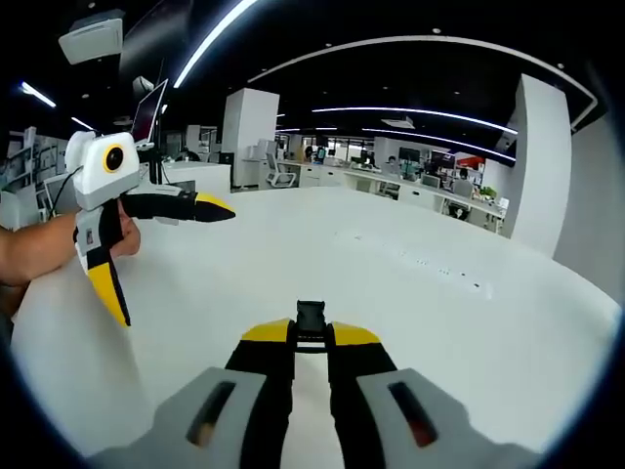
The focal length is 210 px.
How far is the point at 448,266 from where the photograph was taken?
0.988ft

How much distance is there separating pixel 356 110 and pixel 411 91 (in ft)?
5.805

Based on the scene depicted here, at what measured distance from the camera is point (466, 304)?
0.201m

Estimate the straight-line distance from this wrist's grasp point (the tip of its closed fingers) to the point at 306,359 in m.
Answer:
0.045

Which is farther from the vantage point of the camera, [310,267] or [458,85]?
[458,85]

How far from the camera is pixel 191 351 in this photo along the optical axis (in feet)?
0.404

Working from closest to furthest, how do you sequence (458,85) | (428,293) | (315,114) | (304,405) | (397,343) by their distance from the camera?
(304,405) → (397,343) → (428,293) → (458,85) → (315,114)

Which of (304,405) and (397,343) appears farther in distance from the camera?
(397,343)

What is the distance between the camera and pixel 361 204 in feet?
2.268

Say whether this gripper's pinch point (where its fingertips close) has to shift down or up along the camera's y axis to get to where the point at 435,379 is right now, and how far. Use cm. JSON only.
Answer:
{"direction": "down", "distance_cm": 6.2}

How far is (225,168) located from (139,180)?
196.4 cm

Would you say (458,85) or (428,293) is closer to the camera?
(428,293)

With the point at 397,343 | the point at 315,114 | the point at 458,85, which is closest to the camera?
the point at 397,343

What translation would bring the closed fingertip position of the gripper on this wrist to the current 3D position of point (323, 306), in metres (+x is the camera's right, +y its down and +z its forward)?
(-0.002, -0.003, 0.014)

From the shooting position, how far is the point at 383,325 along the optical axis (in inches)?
6.93

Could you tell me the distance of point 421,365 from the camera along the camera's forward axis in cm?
12.7

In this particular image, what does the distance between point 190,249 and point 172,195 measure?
0.114m

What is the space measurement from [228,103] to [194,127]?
1.174 meters

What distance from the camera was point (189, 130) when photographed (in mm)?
4460

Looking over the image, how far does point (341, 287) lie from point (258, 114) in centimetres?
511.1

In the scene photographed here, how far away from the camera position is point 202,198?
8.15 inches

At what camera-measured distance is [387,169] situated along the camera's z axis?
4.124 meters

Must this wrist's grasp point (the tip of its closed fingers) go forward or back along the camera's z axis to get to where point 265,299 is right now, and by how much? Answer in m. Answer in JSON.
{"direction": "forward", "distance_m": 0.074}

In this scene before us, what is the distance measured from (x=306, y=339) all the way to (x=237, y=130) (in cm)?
497.9

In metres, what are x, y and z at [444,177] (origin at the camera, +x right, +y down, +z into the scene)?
(2.878, -1.208, 3.655)

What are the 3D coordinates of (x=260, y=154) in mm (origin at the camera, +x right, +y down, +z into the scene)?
(-1037, -1594, 3890)

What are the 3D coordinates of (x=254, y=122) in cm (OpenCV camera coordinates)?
(-134.9, -262.3, 425.3)
